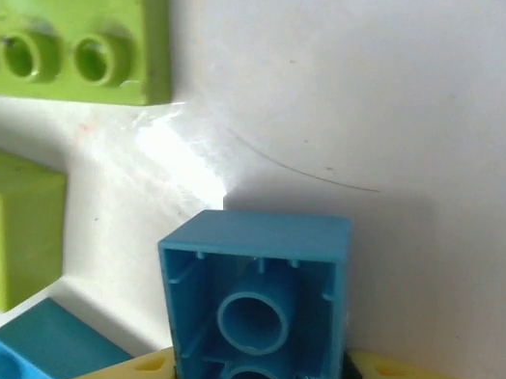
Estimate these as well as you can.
Query: To be centred horizontally in the shot, must the green brick seen at (13, 198) move to the right or to the left?
Result: right
Query: Does the green brick seen at (13, 198) appear to the left or to the right of the light blue lego seen at (255, 280) in the frame?
Result: left
Query: Looking from the light blue lego seen at (255, 280) in the image, is the green brick seen at (13, 198) up or down?
Result: up
